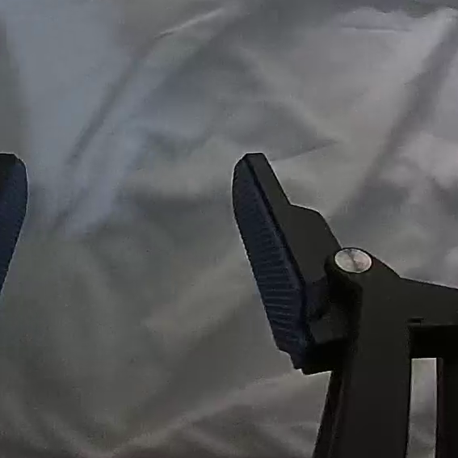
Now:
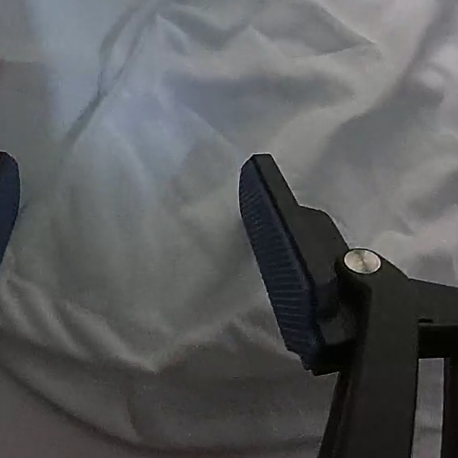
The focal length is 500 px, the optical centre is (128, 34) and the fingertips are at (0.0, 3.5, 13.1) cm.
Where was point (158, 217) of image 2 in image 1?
[118, 329]
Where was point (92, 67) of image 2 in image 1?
[57, 183]
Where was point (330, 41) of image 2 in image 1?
[296, 143]
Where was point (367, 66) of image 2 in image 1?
[333, 168]
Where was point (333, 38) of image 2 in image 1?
[299, 140]
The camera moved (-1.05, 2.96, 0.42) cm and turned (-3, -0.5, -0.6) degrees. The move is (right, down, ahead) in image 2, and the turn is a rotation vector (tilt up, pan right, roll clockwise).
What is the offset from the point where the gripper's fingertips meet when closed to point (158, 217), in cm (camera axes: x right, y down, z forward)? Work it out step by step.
Same point in image 1: (118, 329)
Lens distortion: too large to triangulate
Estimated depth: about 12.3 cm
Right of the camera: about 0.8 cm
Down from the camera: about 4.7 cm
Offset = (right, down, depth) - fingertips = (0.8, 4.7, 12.3) - (0.0, 3.5, 13.1) = (0.8, 1.2, -0.8) cm
Would the fingertips close on that exact spot? maybe
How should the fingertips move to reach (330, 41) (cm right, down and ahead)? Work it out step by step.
Same point in image 1: (296, 143)
Lens distortion: too large to triangulate
Estimated depth: about 17.3 cm
Right of the camera: about 7.5 cm
Down from the camera: about 0.3 cm
Offset = (right, down, depth) - fingertips = (7.5, 0.3, 17.3) - (0.0, 3.5, 13.1) = (7.5, -3.2, 4.2) cm
Would the fingertips close on that exact spot? no
